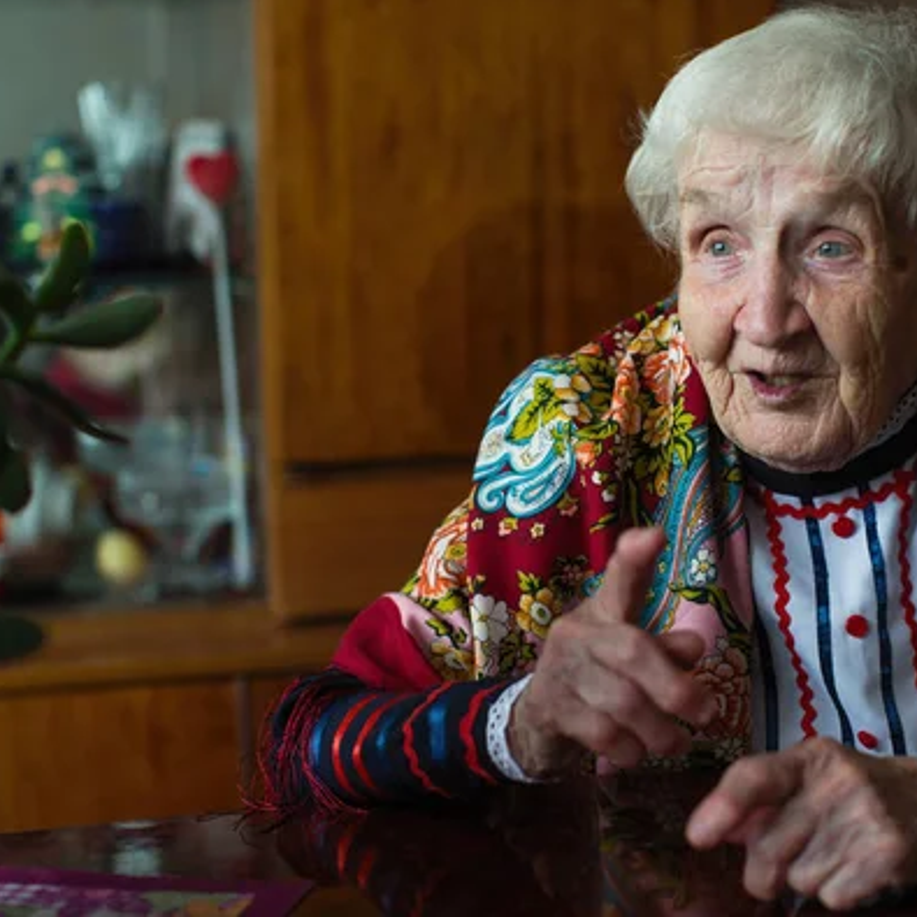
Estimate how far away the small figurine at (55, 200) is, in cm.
244.9
